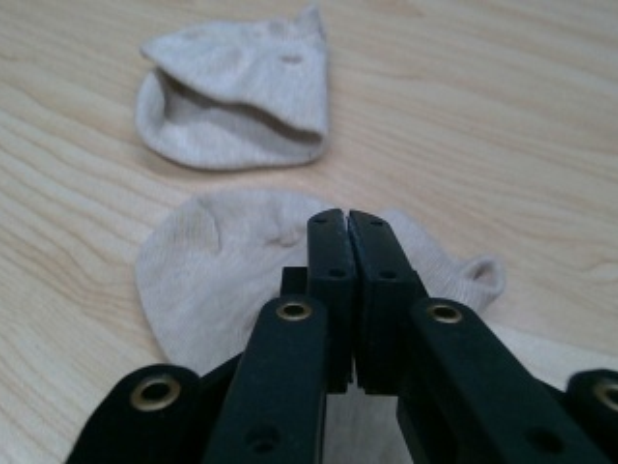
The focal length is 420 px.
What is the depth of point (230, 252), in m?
0.146
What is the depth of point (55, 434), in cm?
11.7
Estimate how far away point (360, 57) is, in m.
0.226
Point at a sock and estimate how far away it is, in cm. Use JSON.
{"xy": [232, 95], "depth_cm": 17.2}
